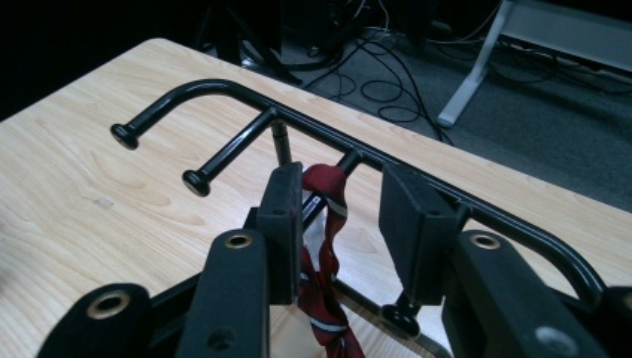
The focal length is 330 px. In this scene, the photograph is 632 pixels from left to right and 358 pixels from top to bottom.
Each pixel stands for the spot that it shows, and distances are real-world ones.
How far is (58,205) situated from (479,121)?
56.03 inches

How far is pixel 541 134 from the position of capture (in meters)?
1.30

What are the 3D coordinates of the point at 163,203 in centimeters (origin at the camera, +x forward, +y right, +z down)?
(34.6, -16.3, 2.7)

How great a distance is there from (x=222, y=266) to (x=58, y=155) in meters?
0.45

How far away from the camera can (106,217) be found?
33.6cm

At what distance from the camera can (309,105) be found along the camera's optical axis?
1.458 ft

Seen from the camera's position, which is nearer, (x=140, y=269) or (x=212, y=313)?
(x=212, y=313)

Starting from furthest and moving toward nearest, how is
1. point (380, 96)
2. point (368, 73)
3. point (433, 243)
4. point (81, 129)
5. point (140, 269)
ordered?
1. point (368, 73)
2. point (380, 96)
3. point (81, 129)
4. point (140, 269)
5. point (433, 243)

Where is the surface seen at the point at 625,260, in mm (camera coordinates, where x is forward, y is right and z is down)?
(299, 288, 76)

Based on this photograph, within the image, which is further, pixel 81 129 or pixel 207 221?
pixel 81 129

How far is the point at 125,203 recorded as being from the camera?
34.6 centimetres

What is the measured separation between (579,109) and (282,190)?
1.78 m

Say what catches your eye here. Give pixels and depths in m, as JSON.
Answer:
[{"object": "black rack", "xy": [225, 93], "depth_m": 0.160}]

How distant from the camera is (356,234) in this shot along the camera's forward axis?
1.047 feet

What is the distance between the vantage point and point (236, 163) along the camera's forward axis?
0.38m

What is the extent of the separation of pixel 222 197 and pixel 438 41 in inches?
67.53

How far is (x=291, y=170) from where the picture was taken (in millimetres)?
96

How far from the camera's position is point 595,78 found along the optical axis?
5.070ft
